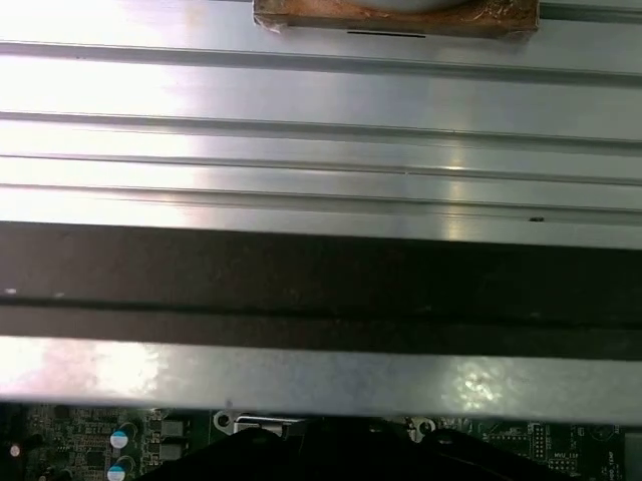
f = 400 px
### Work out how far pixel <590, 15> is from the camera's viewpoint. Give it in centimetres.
About 23.0 cm

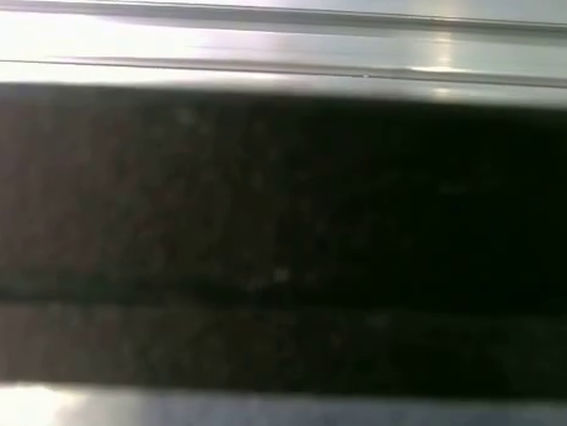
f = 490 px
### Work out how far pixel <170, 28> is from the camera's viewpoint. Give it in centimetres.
About 19.5 cm

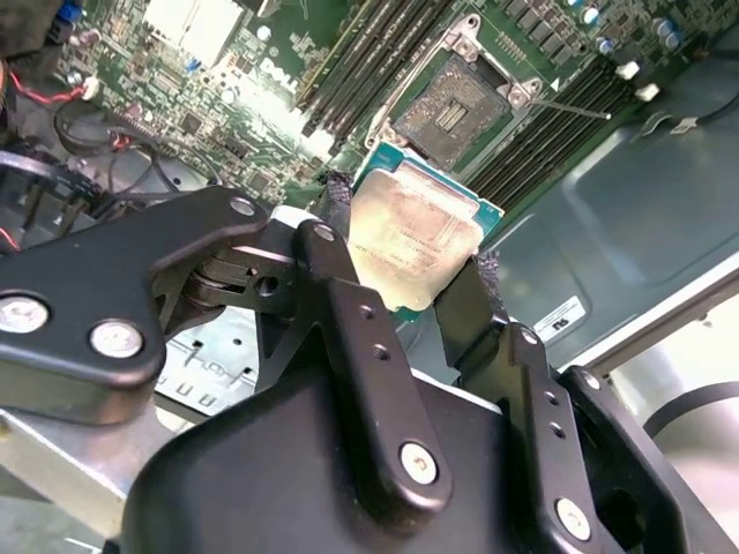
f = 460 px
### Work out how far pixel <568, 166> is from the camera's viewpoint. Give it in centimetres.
About 31.5 cm

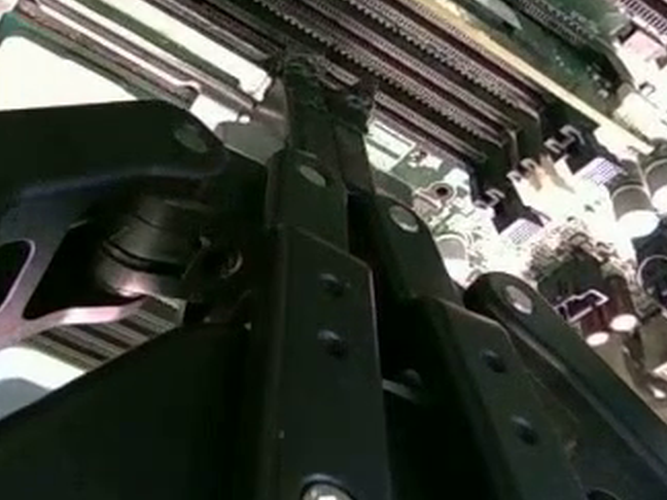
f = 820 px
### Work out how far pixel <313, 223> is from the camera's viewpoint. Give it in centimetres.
About 10.6 cm

